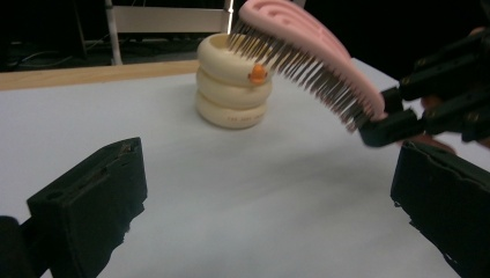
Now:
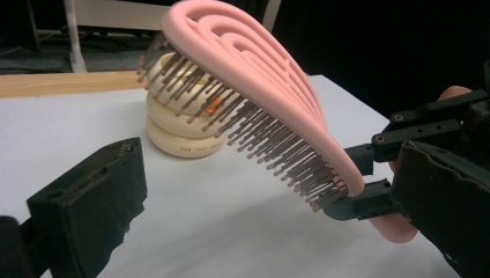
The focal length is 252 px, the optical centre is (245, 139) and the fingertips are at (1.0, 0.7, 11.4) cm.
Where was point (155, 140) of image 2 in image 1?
[204, 113]
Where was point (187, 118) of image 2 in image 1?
[235, 89]
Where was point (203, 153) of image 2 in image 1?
[249, 123]
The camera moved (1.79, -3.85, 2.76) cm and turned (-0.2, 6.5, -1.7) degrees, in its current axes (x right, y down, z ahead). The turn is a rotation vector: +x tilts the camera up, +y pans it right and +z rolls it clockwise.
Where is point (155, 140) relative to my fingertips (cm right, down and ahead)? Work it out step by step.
In image 1: (204, 113)
Lens distortion: small
Corrected for the turn = (204, 113) rotated by (0.2, -6.5, 1.7) degrees = (175, 110)
Disparity in y = 110 - 140 = -30 px
Pixels from centre = 110 - 139 = -29 px
Depth = (focal length · move down - pixels from centre · move ahead) / disparity = (252 · (-3.85) - (-29) · 2.76) / (-30) = (-970.2 - (-80.04)) / (-30) = -890.16 / (-30) = 29.7 cm
Right of the camera = (x - centre x) · depth / focal length = (155 - 245) · 29.7 / 252 = -10.6 cm
Down from the camera = (y - centre y) · depth / focal length = (140 - 139) · 29.7 / 252 = 0.1 cm
From the fingertips = (right, down, depth) - fingertips = (-10.6, 0.1, 29.7) - (1.0, 0.7, 11.4) = (-11.6, -0.6, 18.3) cm
Between the fingers? no
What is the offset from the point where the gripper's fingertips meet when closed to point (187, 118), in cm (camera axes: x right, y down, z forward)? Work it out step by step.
In image 1: (235, 89)
Lens distortion: small
Corrected for the turn = (235, 89) rotated by (0.2, -6.5, 1.7) degrees = (208, 87)
Disparity in y = 87 - 118 = -31 px
Pixels from centre = 87 - 139 = -52 px
Depth = (focal length · move down - pixels from centre · move ahead) / disparity = (252 · (-3.85) - (-52) · 2.76) / (-31) = (-970.2 - (-143.52)) / (-31) = -826.68 / (-31) = 26.7 cm
Right of the camera = (x - centre x) · depth / focal length = (187 - 245) · 26.7 / 252 = -6.1 cm
Down from the camera = (y - centre y) · depth / focal length = (118 - 139) · 26.7 / 252 = -2.2 cm
From the fingertips = (right, down, depth) - fingertips = (-6.1, -2.2, 26.7) - (1.0, 0.7, 11.4) = (-7.1, -2.9, 15.3) cm
Between the fingers? no
